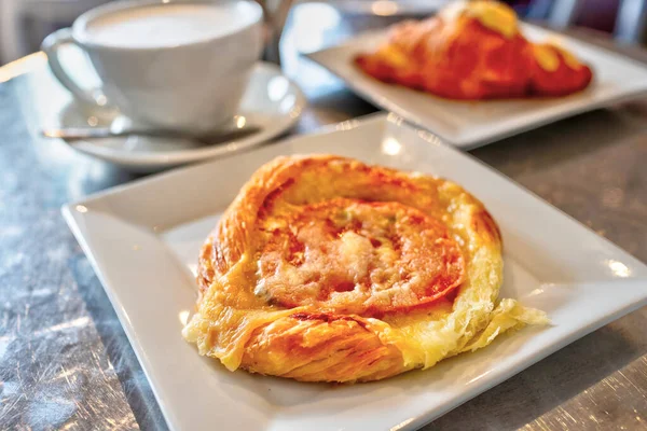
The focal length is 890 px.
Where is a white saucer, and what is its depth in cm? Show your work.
Position in the image: (167, 153)
Opposite edges: (72, 147), (305, 103)
Apparent size = sqrt((305 - 72)^2 + (147 - 103)^2) = 237 px
Real size: about 13.4 cm
Distance = focal length * real size / apparent size = 890 * 13.4 / 237 = 50.3 cm
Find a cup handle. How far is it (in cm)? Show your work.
Position in the image: (63, 75)
Opposite edges: (47, 36), (93, 106)
Apparent size = sqrt((93 - 47)^2 + (106 - 36)^2) = 84 px
Real size: about 4.7 cm
Distance = focal length * real size / apparent size = 890 * 4.7 / 84 = 49.8 cm
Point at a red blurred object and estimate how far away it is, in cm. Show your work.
Position in the image: (472, 63)
Opposite edges: (358, 56), (591, 75)
Apparent size = sqrt((591 - 358)^2 + (75 - 56)^2) = 234 px
Real size: about 14.8 cm
Distance = focal length * real size / apparent size = 890 * 14.8 / 234 = 56.3 cm
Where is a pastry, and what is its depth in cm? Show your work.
Position in the image: (348, 275)
Opposite edges: (200, 278), (500, 268)
Apparent size = sqrt((500 - 200)^2 + (278 - 268)^2) = 300 px
Real size: about 12.5 cm
Distance = focal length * real size / apparent size = 890 * 12.5 / 300 = 37.1 cm
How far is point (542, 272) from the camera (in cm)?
39.1
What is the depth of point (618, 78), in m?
0.569
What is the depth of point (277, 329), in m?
0.347
